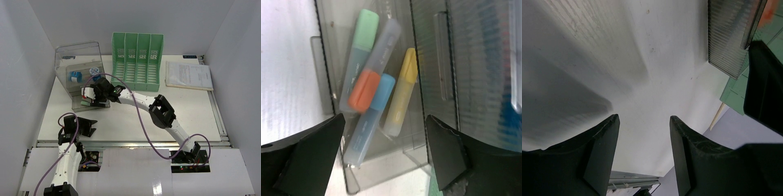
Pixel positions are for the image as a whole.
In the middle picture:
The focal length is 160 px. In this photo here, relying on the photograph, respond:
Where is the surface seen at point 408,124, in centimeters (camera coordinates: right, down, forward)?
(2.4, 3.6, 23.9)

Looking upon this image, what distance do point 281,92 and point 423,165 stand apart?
0.733 feet

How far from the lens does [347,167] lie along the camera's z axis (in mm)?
209

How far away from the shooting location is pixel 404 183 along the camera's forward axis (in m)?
0.247

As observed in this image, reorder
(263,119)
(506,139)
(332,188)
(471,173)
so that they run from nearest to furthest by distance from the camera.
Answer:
(471,173) → (506,139) → (263,119) → (332,188)

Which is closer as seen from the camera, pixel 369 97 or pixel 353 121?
pixel 369 97

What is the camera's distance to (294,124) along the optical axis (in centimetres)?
18.0

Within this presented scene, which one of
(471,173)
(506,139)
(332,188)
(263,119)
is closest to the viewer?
(471,173)

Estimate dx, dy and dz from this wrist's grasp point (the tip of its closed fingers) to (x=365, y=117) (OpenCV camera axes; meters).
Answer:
(-0.025, 0.004, 0.044)

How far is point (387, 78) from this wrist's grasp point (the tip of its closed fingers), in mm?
62

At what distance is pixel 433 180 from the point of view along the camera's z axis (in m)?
0.261

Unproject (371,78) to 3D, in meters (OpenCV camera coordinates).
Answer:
(-0.021, -0.023, 0.168)

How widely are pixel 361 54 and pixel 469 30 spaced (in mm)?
114

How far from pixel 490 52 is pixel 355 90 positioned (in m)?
0.120

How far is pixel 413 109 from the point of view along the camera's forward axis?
239 mm

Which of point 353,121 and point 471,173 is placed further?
point 353,121

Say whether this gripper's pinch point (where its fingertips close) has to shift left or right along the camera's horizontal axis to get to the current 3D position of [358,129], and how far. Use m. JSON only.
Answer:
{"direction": "left", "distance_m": 0.035}

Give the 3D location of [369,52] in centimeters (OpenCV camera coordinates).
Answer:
(-2.6, -5.5, 18.3)

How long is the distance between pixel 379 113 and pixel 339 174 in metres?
0.098

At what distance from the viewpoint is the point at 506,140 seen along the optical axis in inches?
3.81

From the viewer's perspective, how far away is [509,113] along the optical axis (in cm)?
9.3

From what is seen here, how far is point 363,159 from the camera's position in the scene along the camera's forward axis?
21.0 cm

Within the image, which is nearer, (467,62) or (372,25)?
(467,62)

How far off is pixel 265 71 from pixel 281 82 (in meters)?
0.017

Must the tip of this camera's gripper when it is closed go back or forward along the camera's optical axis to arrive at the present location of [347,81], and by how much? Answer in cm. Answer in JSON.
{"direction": "forward", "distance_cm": 3.4}

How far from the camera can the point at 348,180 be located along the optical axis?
0.691 feet

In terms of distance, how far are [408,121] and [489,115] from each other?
5.59 inches
